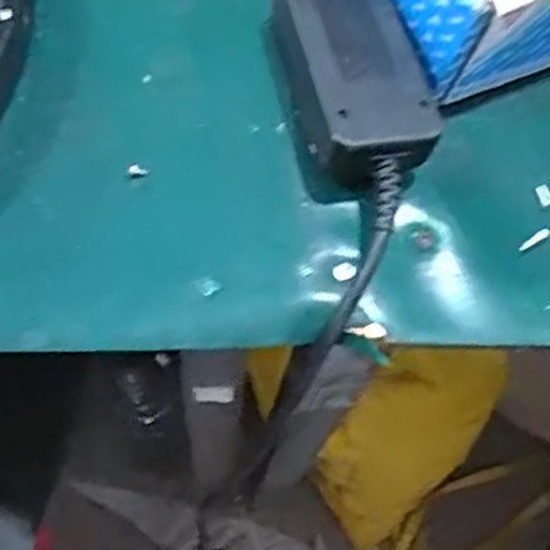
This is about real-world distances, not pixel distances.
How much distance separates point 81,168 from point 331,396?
0.197 metres

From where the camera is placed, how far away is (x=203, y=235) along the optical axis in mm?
361

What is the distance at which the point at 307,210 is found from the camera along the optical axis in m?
0.363

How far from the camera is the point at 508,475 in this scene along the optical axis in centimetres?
104.2

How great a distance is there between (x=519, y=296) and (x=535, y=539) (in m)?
0.765

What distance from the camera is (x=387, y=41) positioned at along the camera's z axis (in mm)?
358

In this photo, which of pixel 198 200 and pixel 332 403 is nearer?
pixel 198 200

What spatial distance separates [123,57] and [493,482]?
0.826 metres

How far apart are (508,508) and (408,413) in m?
0.334

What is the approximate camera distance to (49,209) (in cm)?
36.5

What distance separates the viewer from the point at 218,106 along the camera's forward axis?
0.384m

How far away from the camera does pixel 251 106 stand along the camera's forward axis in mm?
382

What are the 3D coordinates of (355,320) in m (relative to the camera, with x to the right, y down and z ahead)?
(0.034, 0.019, 0.342)

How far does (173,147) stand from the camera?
0.377 metres

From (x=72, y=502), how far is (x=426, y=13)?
2.656 feet

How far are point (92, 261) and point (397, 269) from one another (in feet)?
0.461

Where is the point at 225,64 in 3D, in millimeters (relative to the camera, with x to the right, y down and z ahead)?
(-26, -110, 392)

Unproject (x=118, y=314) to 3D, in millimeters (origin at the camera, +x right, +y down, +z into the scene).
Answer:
(-69, 17, 337)

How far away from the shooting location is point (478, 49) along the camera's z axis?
14.06 inches

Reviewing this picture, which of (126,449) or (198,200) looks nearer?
(198,200)

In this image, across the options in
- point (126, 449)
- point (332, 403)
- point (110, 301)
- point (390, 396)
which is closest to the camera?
point (110, 301)

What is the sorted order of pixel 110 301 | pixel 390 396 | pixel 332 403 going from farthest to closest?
pixel 390 396 → pixel 332 403 → pixel 110 301

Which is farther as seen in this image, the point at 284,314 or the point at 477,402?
the point at 477,402
